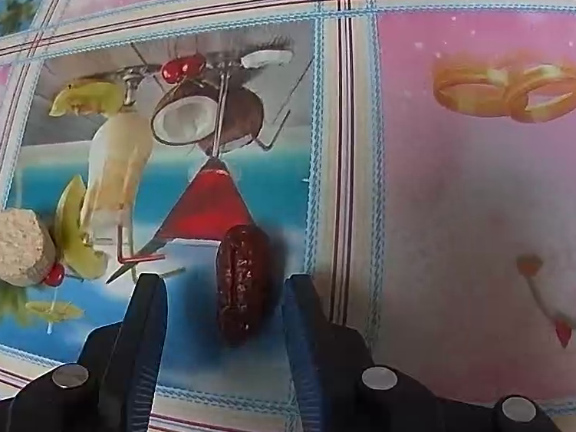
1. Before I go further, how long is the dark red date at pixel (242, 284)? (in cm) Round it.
3 centimeters
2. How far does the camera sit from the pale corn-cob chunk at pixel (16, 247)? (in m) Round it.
0.15 meters
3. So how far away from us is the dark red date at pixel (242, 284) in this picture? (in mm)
129 millimeters
